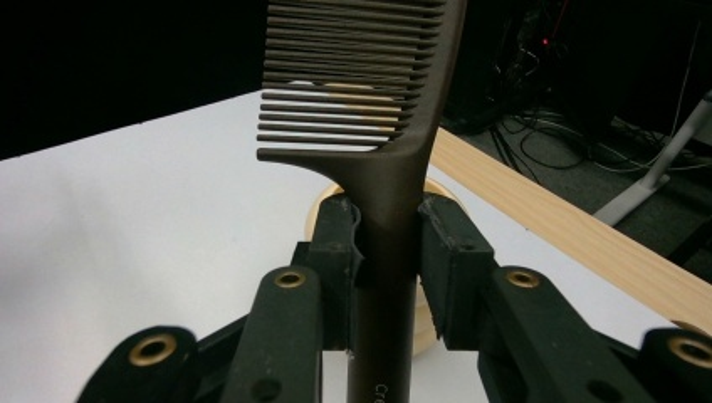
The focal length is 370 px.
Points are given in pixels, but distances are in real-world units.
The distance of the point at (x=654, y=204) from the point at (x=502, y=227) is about 139.2 centimetres.
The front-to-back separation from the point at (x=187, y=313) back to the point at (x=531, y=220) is 11.1 centimetres.
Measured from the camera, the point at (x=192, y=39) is 64.4 centimetres away.
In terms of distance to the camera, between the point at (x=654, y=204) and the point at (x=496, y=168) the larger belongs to the point at (x=654, y=204).
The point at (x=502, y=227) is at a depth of 34.9 centimetres.
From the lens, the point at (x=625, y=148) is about 158.8 centimetres away.
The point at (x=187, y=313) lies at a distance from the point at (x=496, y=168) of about 37.2 centimetres.
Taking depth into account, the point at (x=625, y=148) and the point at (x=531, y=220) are 158.3 centimetres apart.
